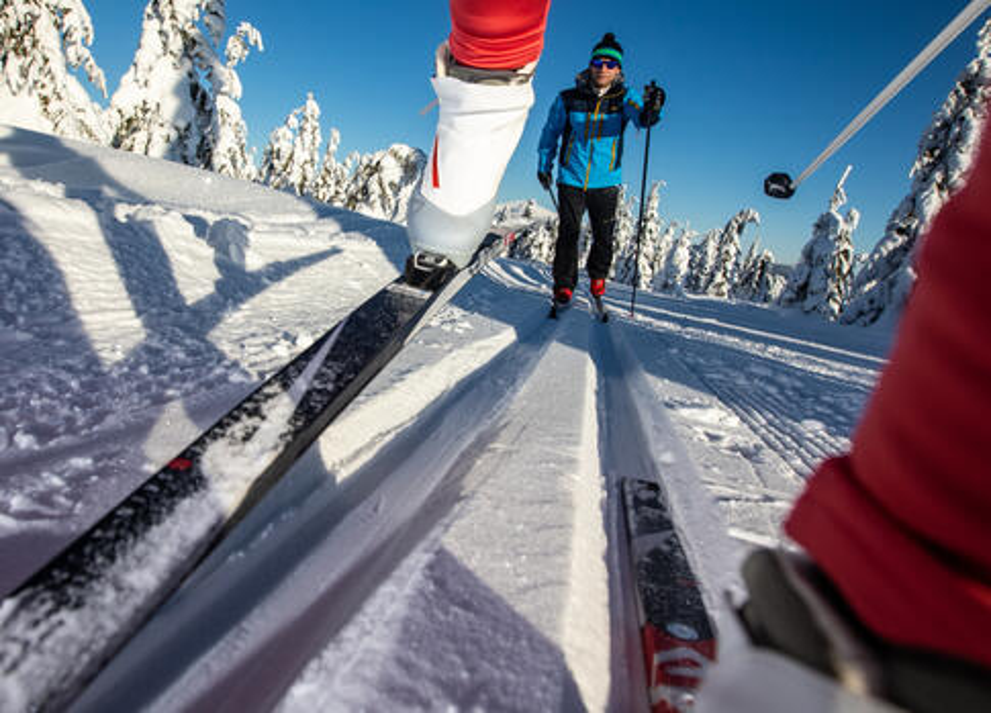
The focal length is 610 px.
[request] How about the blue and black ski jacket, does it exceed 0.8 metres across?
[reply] no
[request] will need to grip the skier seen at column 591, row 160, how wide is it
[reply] 0.51 metres
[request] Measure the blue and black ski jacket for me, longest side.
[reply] 0.72 metres
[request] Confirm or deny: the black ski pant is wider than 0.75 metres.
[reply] no
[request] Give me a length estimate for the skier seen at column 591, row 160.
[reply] 1.67 metres
